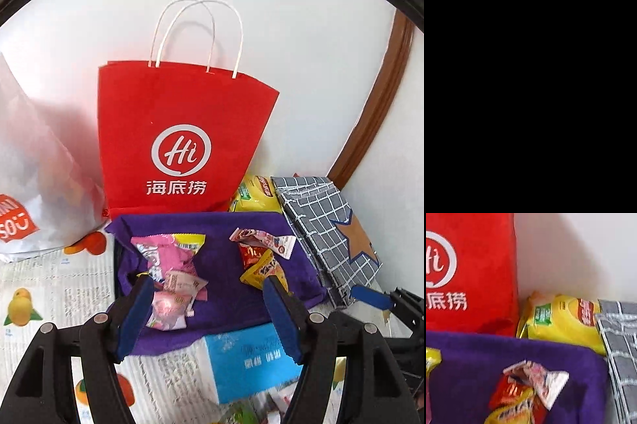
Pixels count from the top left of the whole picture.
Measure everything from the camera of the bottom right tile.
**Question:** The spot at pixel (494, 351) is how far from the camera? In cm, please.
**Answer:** 35.1

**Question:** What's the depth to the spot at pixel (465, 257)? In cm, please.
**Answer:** 28.9

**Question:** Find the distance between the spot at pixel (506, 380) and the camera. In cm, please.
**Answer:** 30.4

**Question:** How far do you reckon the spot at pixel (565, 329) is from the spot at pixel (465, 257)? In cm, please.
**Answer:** 17.7

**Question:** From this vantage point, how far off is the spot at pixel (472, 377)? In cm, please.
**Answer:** 32.4

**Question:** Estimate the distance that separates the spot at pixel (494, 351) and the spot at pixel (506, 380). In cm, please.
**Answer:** 6.1

